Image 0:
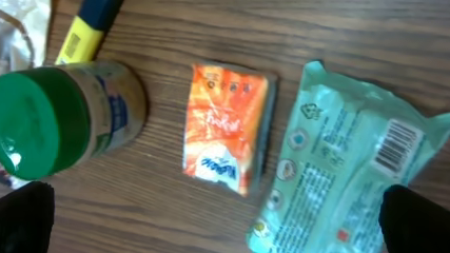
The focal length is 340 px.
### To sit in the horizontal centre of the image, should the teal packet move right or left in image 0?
left

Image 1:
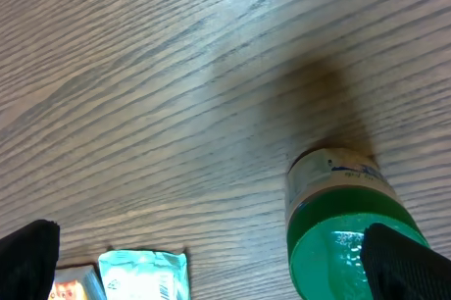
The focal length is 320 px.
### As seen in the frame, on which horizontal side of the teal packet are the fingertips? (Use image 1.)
right

